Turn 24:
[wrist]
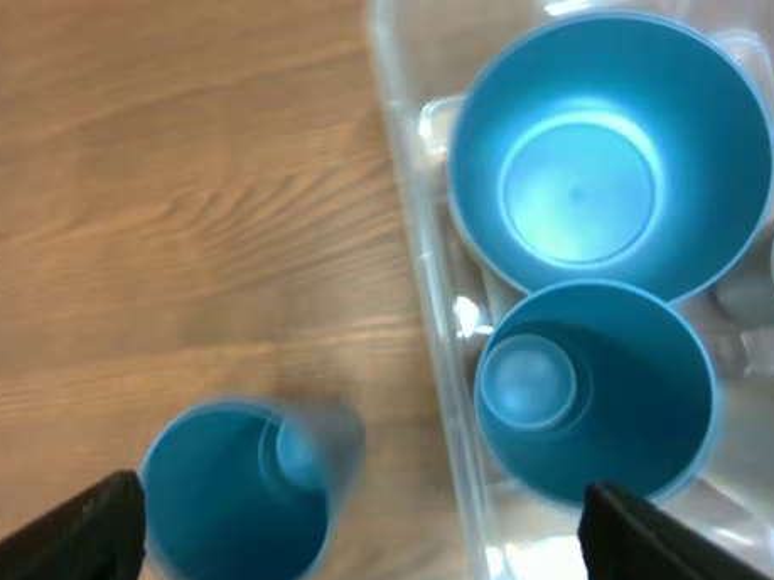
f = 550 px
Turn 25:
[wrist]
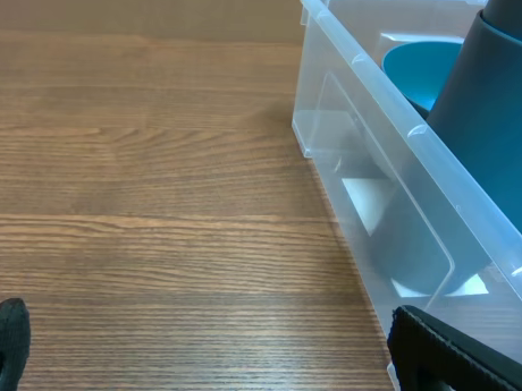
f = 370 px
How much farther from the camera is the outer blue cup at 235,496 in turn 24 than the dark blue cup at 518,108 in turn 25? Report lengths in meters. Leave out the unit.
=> 0.17
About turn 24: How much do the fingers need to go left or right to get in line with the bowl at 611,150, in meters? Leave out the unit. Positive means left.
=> -0.16
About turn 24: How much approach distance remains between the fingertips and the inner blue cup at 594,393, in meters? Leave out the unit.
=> 0.22
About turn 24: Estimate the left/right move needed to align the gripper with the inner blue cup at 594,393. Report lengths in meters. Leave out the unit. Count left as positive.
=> -0.14
